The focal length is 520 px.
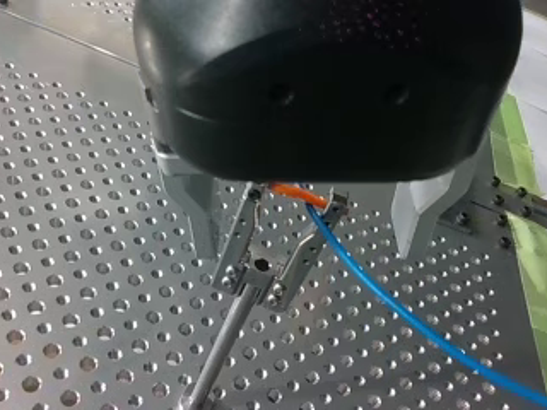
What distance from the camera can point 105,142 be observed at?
392 millimetres

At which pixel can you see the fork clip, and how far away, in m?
[265,260], 0.198 m

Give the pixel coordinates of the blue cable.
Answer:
(399, 311)

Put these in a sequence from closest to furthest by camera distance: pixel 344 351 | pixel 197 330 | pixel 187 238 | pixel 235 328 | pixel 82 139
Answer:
pixel 235 328 < pixel 197 330 < pixel 344 351 < pixel 187 238 < pixel 82 139

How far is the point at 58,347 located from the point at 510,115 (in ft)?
1.909

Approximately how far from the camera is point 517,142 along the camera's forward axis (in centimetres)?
60.2

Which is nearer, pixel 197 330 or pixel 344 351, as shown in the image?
pixel 197 330

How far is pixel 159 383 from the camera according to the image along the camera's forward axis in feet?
0.910

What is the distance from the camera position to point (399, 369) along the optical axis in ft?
1.084

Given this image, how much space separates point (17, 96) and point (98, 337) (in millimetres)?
216

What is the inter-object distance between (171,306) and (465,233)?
0.272 metres

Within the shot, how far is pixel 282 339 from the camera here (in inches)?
12.78

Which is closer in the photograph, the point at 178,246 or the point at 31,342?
the point at 31,342

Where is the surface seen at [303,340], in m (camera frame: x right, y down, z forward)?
(0.019, 0.085, 0.323)

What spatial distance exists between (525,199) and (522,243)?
0.075m

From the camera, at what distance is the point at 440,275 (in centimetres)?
40.5

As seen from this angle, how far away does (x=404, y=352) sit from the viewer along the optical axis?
0.343 metres

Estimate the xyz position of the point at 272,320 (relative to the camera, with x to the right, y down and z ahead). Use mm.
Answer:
(-1, 74, 332)

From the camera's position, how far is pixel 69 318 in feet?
0.950
